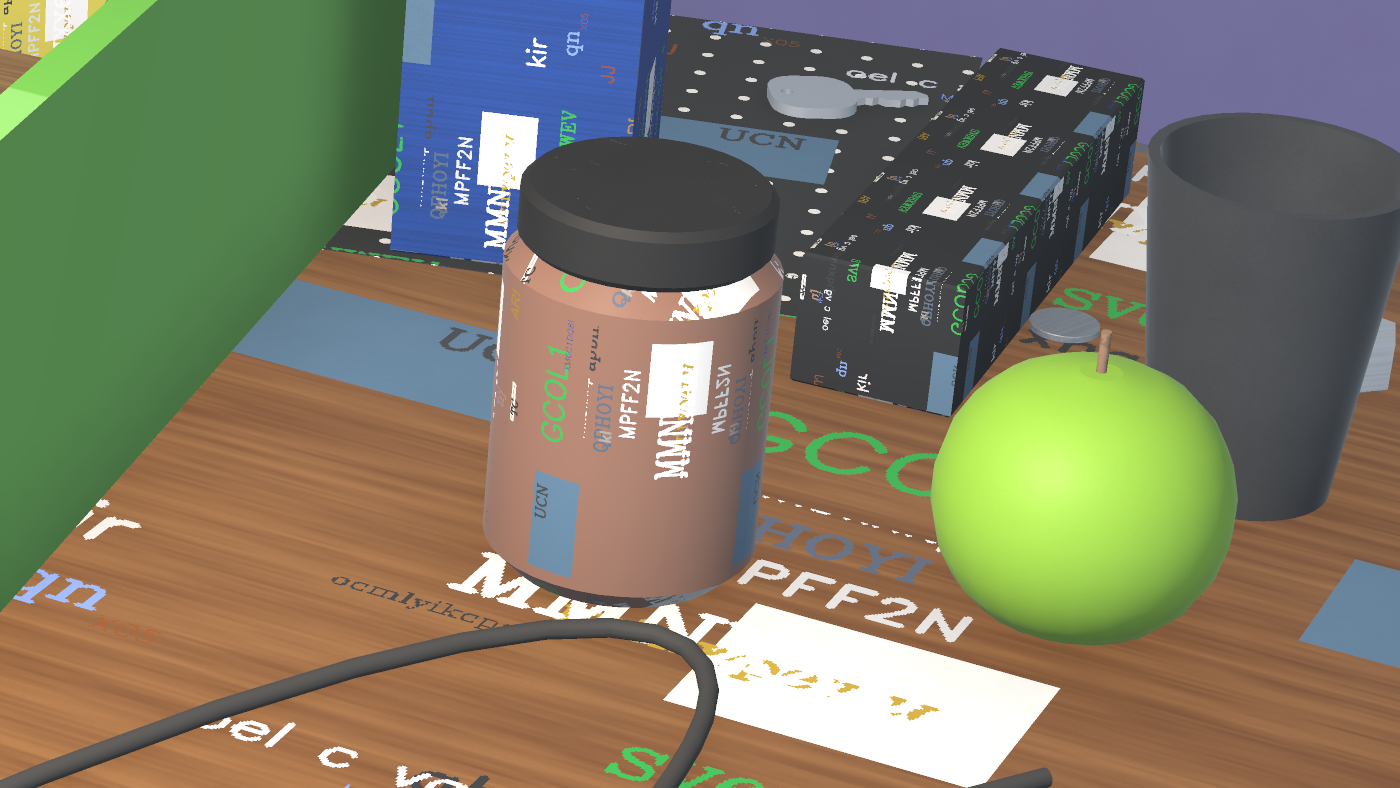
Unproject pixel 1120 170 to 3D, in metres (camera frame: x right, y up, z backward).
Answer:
(0.121, 0.064, -1.326)

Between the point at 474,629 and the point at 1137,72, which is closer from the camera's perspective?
the point at 474,629

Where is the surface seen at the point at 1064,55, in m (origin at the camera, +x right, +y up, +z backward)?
(0.137, 0.128, -1.731)

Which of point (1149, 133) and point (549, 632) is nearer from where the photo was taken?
point (549, 632)

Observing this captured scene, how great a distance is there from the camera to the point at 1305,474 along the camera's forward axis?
3.784ft

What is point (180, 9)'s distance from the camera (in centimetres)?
110.0

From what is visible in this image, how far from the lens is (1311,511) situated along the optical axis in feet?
3.818

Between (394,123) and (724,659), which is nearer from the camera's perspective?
(724,659)

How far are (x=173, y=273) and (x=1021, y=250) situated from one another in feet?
0.775

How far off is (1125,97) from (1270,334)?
199 mm

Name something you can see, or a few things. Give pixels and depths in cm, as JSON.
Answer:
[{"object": "key", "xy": [831, 97], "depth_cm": 138.4}, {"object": "coin", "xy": [1064, 325], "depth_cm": 125.1}]

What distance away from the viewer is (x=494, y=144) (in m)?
1.243

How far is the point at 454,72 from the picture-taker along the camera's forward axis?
1235 mm

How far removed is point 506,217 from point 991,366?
0.456 ft

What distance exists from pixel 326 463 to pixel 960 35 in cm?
65.4

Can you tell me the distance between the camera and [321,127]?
1.234 metres

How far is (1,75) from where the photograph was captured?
3.967 feet

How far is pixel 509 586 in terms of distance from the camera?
42.87 inches
